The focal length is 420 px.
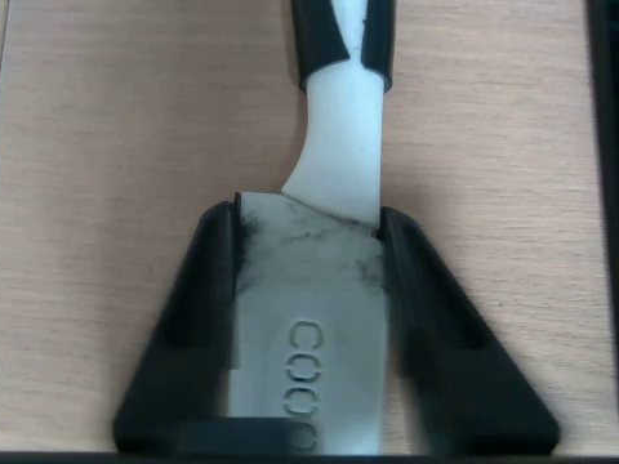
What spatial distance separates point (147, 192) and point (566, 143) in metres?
0.15

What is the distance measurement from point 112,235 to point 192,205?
0.093 feet

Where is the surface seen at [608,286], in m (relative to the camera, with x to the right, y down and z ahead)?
(0.104, 0.019, 0.155)

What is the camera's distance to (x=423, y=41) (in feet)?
0.53

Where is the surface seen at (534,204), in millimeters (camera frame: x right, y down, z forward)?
(80, -10, 157)

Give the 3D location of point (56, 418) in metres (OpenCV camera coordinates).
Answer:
(-0.080, 0.059, 0.126)

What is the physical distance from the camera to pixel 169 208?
14.1cm

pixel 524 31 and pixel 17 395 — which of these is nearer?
pixel 17 395

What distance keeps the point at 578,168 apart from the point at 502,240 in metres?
0.04

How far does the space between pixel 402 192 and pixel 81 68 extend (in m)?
0.12

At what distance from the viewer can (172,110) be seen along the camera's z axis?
0.480 feet

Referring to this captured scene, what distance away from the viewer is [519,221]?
0.511 ft

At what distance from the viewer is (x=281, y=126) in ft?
0.49

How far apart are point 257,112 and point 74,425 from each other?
120mm

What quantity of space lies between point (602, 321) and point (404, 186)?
8.3cm

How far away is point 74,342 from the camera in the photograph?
130 millimetres

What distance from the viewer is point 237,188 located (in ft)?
0.47

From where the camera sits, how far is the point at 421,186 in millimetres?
153

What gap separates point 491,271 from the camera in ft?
0.50
